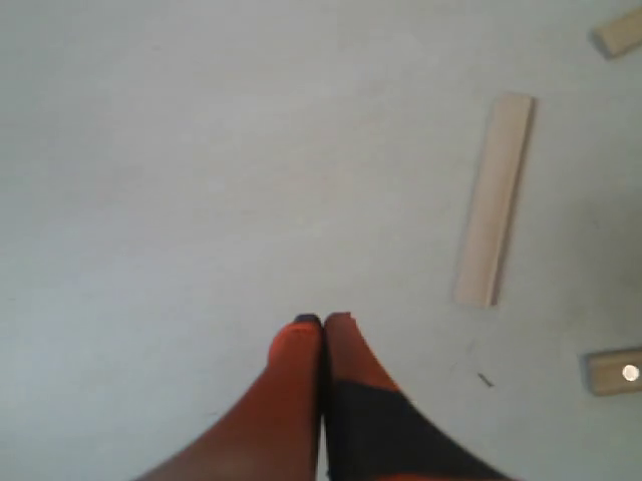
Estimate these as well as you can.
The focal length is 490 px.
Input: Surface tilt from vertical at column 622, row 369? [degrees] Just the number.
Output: 83
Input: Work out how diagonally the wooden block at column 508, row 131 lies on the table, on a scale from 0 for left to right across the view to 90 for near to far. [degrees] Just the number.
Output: 77
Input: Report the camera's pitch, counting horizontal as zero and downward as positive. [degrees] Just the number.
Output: 85
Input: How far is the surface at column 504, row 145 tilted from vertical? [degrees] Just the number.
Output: 86
